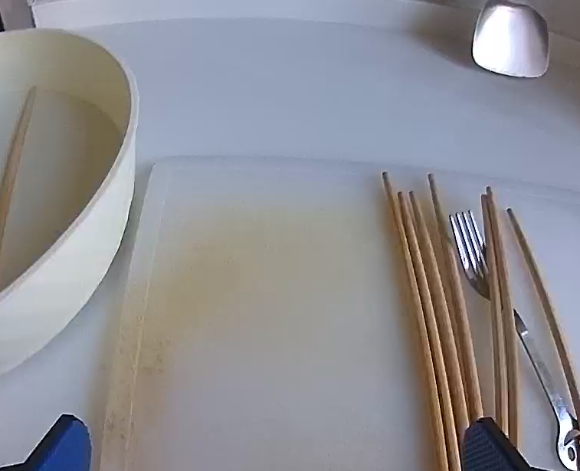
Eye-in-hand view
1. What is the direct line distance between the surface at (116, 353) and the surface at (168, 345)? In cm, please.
2.9 cm or so.
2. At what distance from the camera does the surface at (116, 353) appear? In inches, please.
Looks like 9.0 in.
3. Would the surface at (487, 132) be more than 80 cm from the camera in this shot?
No.
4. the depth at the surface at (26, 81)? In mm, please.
Close to 334 mm.
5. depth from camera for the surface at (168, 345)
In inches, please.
9.2 in from the camera.
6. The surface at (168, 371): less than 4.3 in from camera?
No.
